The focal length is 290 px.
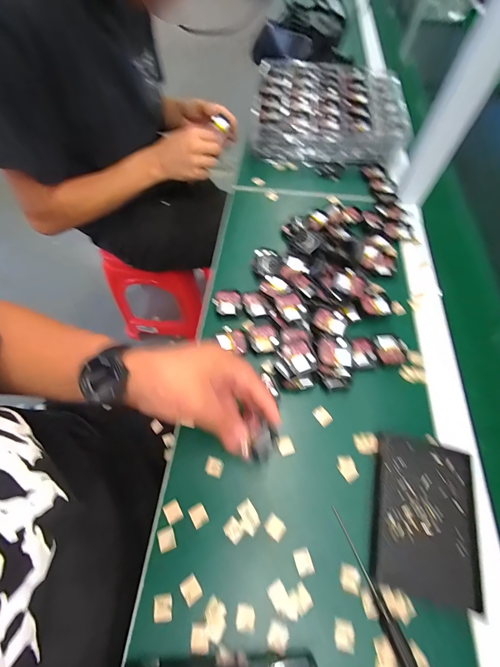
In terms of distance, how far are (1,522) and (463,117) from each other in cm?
67.5

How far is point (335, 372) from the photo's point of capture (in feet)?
1.155

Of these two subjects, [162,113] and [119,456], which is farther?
[162,113]

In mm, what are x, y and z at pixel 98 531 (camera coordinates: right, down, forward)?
(-141, 185, 274)

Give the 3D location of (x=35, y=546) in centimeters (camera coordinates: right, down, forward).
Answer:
(-14.5, 14.3, 19.8)

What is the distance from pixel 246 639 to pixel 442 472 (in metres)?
0.243

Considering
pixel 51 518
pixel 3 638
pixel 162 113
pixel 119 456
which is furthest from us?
pixel 162 113

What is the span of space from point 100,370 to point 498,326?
35.39 inches

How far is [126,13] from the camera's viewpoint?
1.551ft

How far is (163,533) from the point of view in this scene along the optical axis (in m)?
0.293

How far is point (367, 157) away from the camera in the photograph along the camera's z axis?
1.843 feet

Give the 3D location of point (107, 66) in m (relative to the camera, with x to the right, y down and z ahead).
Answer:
(-0.248, -0.463, 0.509)

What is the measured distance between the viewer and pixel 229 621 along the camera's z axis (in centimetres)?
26.3

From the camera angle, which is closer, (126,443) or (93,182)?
(126,443)

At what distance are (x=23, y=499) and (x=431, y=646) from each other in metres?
0.357

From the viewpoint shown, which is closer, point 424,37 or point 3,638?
point 3,638

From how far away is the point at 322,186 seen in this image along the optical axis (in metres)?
0.586

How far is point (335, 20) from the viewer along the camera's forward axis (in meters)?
0.824

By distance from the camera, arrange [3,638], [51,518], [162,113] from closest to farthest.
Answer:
[3,638], [51,518], [162,113]

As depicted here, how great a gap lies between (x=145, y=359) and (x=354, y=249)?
1.073ft

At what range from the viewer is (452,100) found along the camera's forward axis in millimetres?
415

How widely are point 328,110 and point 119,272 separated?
0.672 m

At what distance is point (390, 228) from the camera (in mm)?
491
